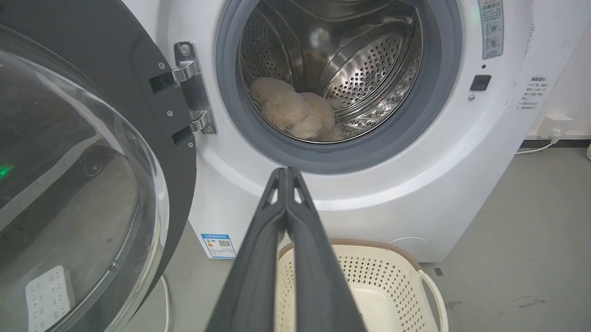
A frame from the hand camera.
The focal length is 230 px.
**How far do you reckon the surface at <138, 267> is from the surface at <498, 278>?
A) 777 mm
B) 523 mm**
A) 777 mm

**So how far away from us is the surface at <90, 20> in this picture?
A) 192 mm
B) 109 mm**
A) 192 mm

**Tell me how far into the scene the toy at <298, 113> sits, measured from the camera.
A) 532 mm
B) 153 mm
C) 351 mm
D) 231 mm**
A) 532 mm

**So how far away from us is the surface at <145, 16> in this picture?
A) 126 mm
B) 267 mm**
B) 267 mm

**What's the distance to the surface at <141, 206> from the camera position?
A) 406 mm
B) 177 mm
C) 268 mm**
C) 268 mm

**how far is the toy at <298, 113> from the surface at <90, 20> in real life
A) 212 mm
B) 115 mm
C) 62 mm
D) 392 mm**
D) 392 mm

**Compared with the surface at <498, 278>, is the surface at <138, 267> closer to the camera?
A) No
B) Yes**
B) Yes

